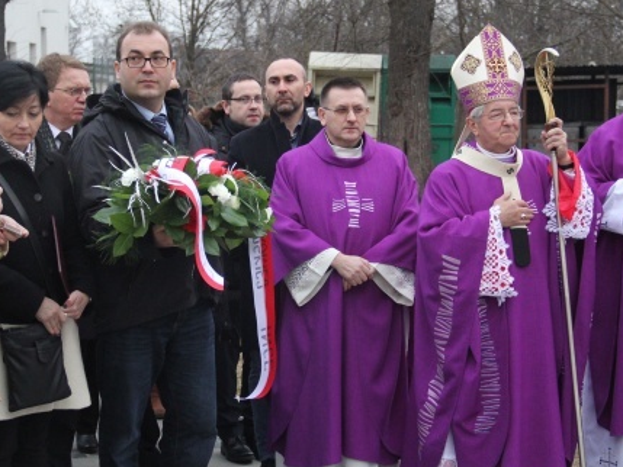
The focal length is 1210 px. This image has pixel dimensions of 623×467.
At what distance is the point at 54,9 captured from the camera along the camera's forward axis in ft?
118

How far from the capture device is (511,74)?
5.75 m

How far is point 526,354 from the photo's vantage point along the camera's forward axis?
5548mm

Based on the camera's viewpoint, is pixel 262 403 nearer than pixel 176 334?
No

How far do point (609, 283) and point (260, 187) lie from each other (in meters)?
1.97

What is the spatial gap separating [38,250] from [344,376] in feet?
5.88

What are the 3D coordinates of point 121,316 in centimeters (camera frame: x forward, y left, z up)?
(488, 77, -34)

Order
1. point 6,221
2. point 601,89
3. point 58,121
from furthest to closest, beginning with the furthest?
point 601,89, point 58,121, point 6,221

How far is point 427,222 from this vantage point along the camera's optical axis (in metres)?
5.65

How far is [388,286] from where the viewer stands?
579 centimetres

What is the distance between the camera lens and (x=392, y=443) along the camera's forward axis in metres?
5.85

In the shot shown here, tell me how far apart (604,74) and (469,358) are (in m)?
11.0

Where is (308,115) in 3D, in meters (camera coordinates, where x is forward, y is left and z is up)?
(6.85, 0.02, 0.67)

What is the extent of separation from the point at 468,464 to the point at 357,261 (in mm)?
1060

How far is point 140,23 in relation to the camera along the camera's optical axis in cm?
521

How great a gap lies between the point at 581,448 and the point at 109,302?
7.25 ft

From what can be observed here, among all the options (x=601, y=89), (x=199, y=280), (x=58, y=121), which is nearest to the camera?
(x=199, y=280)

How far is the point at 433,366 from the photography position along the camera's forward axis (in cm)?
563

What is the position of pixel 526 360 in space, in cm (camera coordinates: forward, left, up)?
(555, -98, -58)

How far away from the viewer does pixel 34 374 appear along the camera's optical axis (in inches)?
177

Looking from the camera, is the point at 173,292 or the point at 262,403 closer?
the point at 173,292

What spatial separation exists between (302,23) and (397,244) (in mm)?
15387

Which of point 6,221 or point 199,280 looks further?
point 199,280
